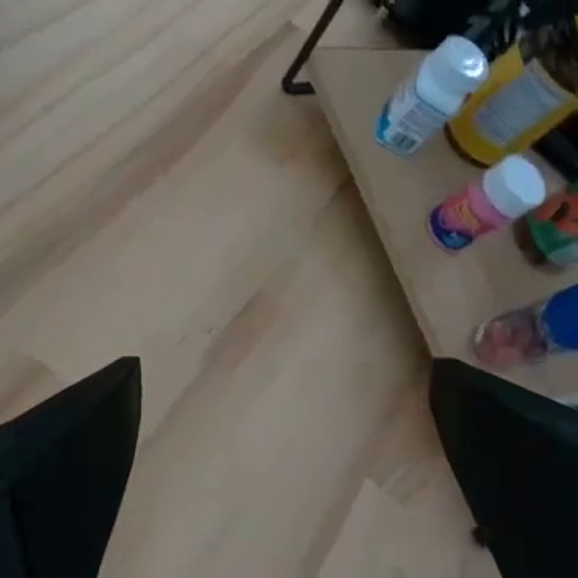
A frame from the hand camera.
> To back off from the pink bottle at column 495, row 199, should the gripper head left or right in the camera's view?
left
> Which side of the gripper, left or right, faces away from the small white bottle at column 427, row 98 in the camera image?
left
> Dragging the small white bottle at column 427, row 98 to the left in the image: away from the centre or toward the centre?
toward the centre
